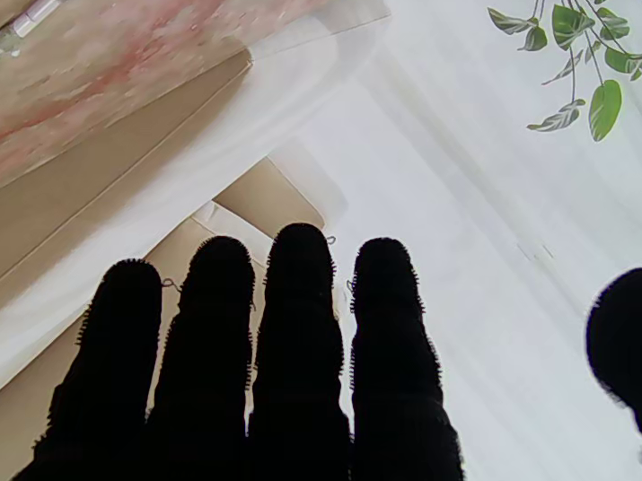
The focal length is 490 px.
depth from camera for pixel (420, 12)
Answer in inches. 30.7
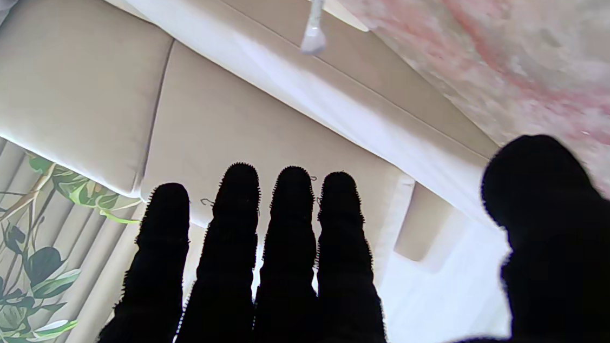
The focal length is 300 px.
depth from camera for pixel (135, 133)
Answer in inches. 14.7
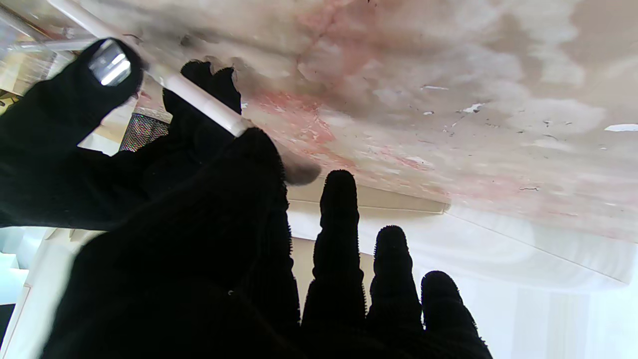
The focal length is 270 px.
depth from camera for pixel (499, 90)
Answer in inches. 5.1
